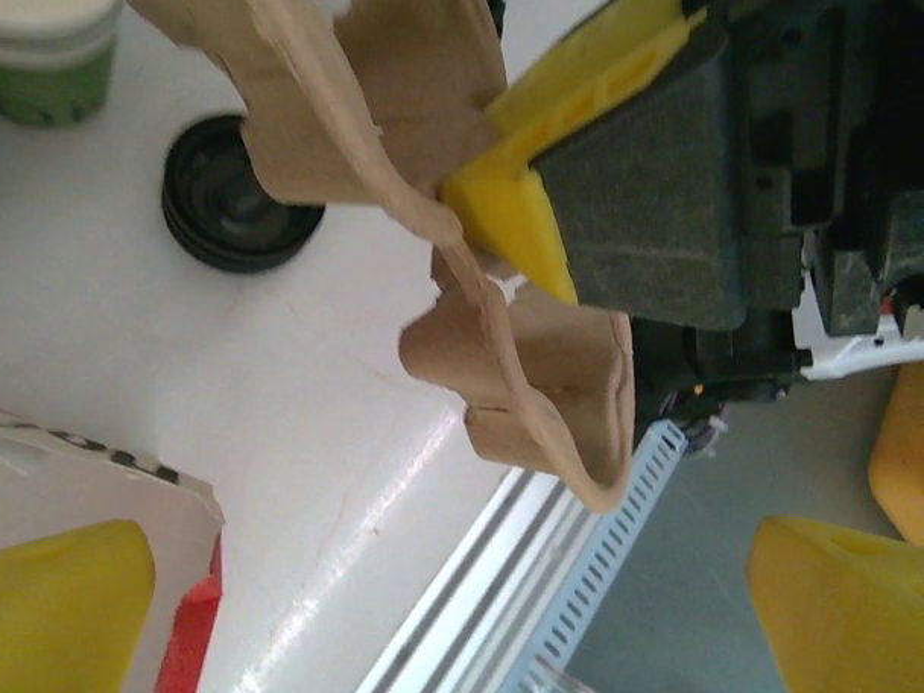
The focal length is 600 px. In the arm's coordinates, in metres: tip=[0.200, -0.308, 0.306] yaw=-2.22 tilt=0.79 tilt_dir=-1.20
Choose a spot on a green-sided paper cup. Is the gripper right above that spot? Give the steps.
Green-sided paper cup: pixel (28, 47)
Going straight down, the gripper lands at: (215, 478)
Offset right in the image: about -0.097 m
Offset up in the image: about 0.176 m
Image right, in the arm's axes = (cos(yaw), sin(yaw)) = (cos(-2.22), sin(-2.22)) = (-0.605, -0.797)
Image up, in the arm's axes = (-sin(yaw), cos(yaw)) = (0.797, -0.605)
Move = offset right * image right + offset up * image up = -0.097 * (-0.605, -0.797) + 0.176 * (0.797, -0.605) = (0.199, -0.029) m
New position = tip + move = (0.200, -0.308) + (0.199, -0.029) = (0.399, -0.337) m
Length of the move = sqrt(0.199^2 + (-0.029)^2) = 0.201 m
Lined up (within 0.02 m)? 0.201 >= 0.02, so no
